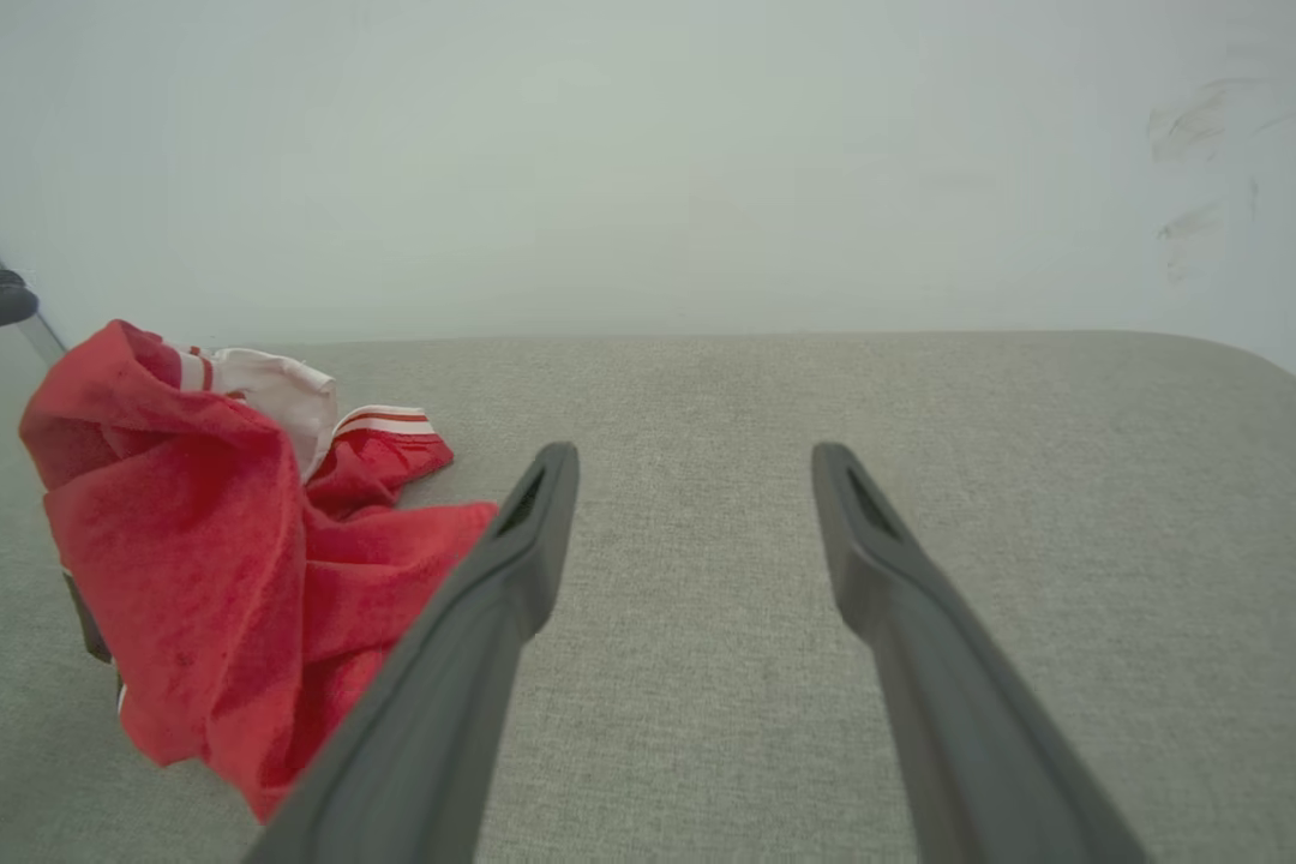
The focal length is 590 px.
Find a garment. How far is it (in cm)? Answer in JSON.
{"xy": [259, 577], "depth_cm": 18.4}
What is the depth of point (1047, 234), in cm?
54.8
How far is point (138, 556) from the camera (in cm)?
18.8
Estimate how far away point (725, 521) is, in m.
0.277
